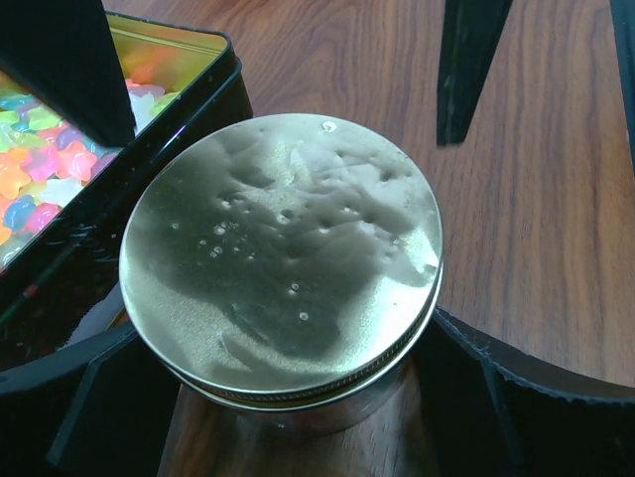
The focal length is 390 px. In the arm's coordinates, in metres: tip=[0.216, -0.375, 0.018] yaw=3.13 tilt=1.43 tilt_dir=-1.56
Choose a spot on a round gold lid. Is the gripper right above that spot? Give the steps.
Round gold lid: at (283, 247)
Where the gripper would land: (302, 305)
Gap right in the image ≈ 0.007 m, after correcting for the viewing angle (in raw pixels, the point is left of the landing spot)
Gap up in the image ≈ -0.011 m, after correcting for the viewing angle (in raw pixels, the point is above the landing spot)
Image right, in the arm's axes = (cos(yaw), sin(yaw)) = (cos(3.13), sin(3.13)) = (-1.000, 0.012)
Image up, in the arm's axes = (-sin(yaw), cos(yaw)) = (-0.012, -1.000)
Move = gap right · image right + gap up · image up = 0.007 · (-1.000, 0.012) + (-0.011) · (-0.012, -1.000) = (-0.007, 0.011) m
Goal = tip + move = (0.216, -0.375) + (-0.007, 0.011) = (0.209, -0.364) m
Distance to move = √((-0.007)² + 0.011²) = 0.013 m
Lined up (within 0.02 m)? 0.013 < 0.02, so yes
